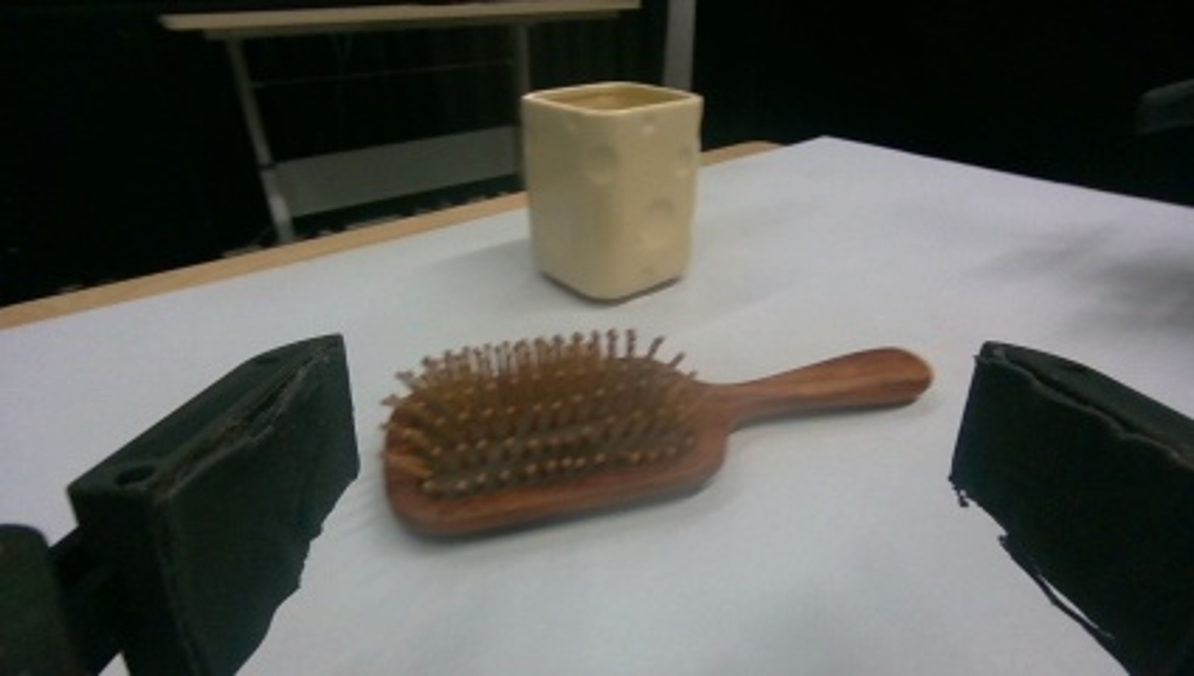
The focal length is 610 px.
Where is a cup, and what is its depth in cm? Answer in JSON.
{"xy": [612, 133], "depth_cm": 31.4}
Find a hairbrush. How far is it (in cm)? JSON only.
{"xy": [544, 429], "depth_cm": 22.7}
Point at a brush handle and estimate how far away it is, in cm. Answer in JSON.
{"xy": [880, 376], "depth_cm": 27.0}
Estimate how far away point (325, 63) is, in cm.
153.1
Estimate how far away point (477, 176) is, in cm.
184.4
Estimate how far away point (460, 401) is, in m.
0.237
